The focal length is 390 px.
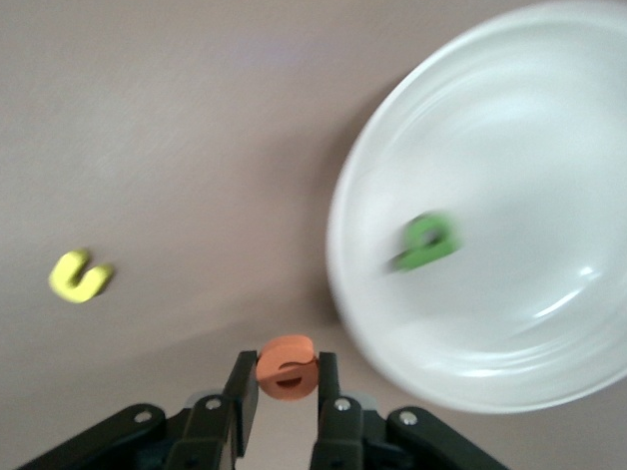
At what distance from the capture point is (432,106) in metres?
0.183

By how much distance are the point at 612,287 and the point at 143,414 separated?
0.240m

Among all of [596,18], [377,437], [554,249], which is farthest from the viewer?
[554,249]

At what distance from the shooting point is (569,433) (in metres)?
0.245

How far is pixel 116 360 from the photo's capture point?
0.730 ft

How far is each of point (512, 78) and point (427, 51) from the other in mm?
42

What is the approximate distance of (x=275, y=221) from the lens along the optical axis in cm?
20.4

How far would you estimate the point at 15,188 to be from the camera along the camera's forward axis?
19.5 centimetres

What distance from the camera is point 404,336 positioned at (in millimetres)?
210

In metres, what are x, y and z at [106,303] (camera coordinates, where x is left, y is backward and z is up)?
(0.115, -0.213, -0.038)

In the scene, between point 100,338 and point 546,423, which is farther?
point 546,423

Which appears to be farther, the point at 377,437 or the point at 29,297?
the point at 29,297

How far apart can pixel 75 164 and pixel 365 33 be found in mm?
157

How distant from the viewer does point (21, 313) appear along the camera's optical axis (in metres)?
0.213

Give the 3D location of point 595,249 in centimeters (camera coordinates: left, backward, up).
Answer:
(-15.5, -20.9, -0.8)

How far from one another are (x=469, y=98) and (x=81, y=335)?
0.797ft

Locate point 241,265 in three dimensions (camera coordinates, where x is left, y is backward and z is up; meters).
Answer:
(0.039, -0.210, -0.017)

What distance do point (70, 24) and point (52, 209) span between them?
8.9cm

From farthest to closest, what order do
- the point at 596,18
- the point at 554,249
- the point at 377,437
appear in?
the point at 554,249 → the point at 596,18 → the point at 377,437

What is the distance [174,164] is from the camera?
0.639 ft

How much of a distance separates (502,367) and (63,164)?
261 millimetres

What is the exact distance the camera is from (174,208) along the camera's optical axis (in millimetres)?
200
